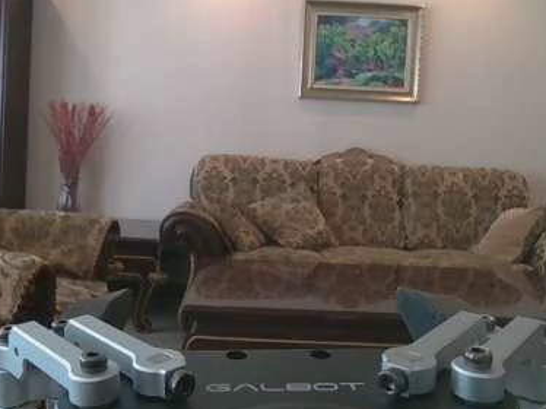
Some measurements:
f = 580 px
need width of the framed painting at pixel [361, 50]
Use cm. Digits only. 76.8
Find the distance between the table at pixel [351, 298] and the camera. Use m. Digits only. 1.892
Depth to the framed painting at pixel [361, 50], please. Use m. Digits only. 3.825
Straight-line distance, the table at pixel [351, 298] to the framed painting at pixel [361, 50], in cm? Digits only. 232.5
